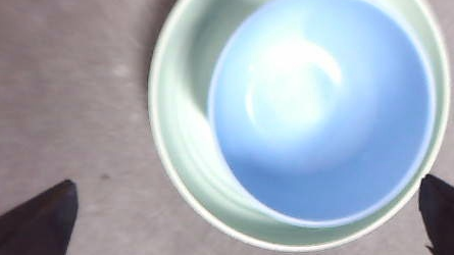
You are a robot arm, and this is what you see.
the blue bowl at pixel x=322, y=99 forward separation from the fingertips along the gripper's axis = 19 cm
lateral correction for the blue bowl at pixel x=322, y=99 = right
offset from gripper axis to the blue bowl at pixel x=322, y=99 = 5 cm right and 5 cm down
